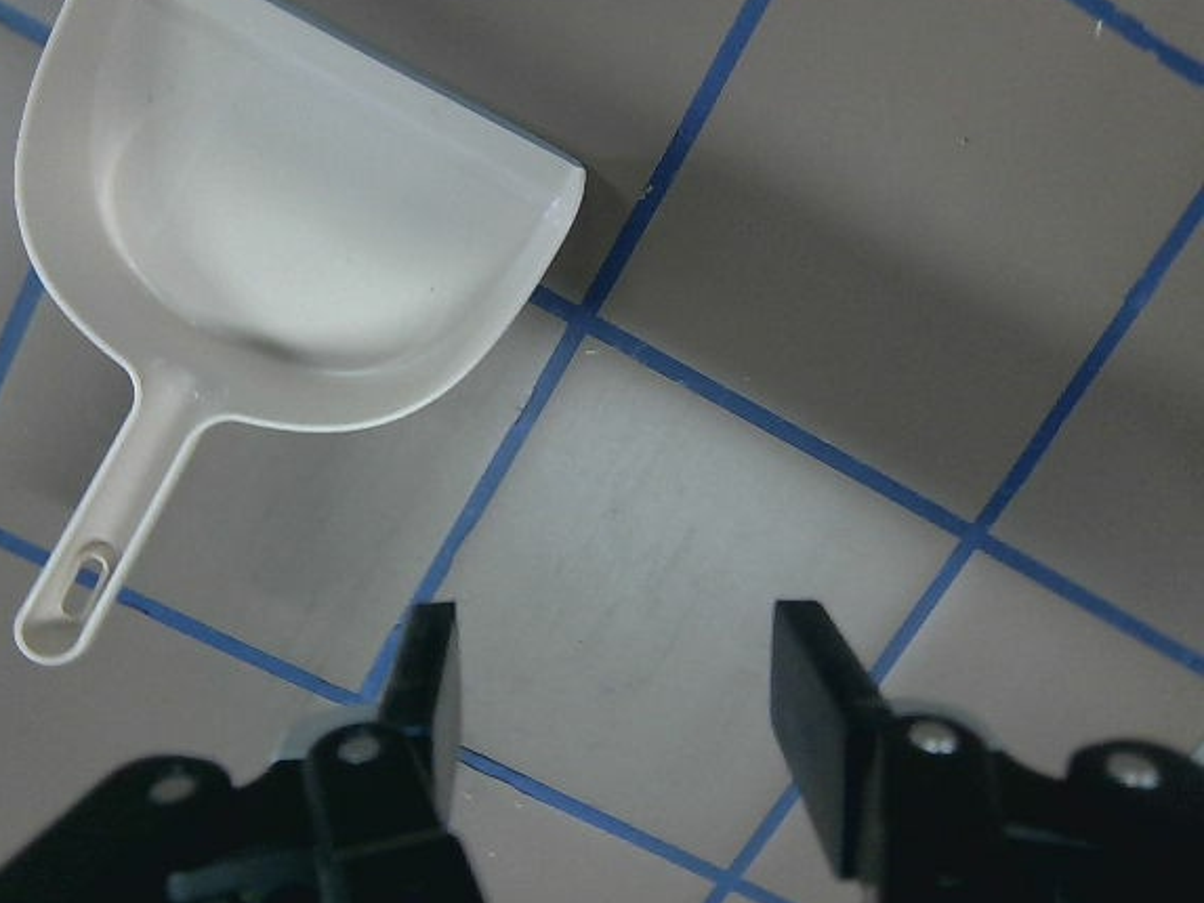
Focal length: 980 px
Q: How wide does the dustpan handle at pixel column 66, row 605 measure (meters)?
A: 0.031 meters
